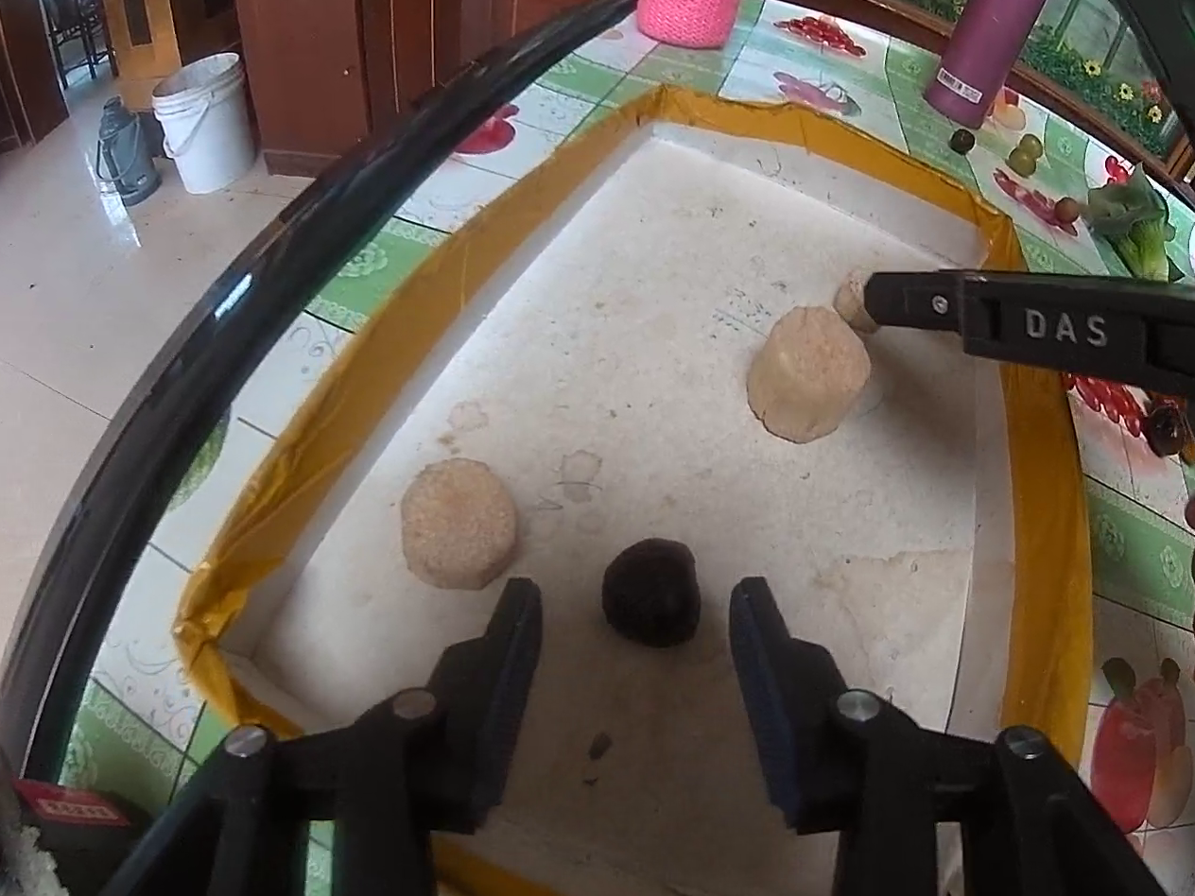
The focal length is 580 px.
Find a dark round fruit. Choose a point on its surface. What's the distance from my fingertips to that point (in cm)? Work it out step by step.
Where the fingertips would meet: pixel (631, 594), depth ≈ 13.1 cm
Dark round fruit: pixel (649, 592), depth ≈ 12.9 cm
Forward = object depth - fingertip depth = 12.9 - 13.1 = -0.2 cm
Right of the fingertips ≈ 0.4 cm
Down from the fingertips ≈ -0.1 cm
Distance = √(forward² + right² + down²) = √((-0.2)² + 0.4² + (-0.1)²) = 0.5 cm
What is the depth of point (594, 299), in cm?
19.7
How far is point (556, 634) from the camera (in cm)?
13.6
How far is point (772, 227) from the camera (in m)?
0.240
